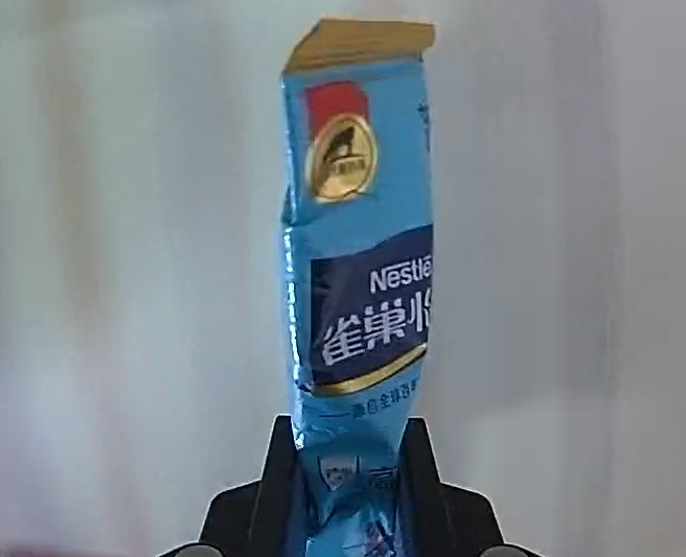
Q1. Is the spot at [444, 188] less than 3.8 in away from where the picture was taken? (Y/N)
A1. N

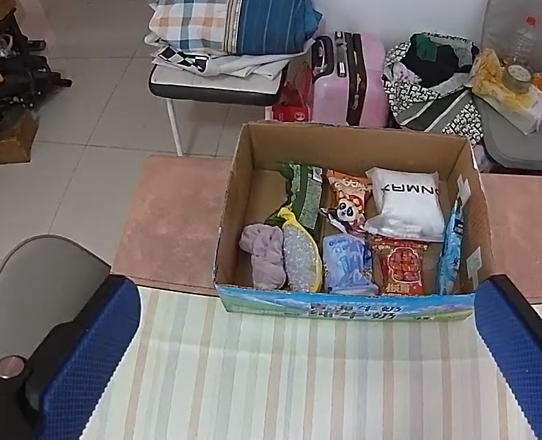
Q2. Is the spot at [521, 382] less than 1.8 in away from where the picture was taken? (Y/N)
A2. N

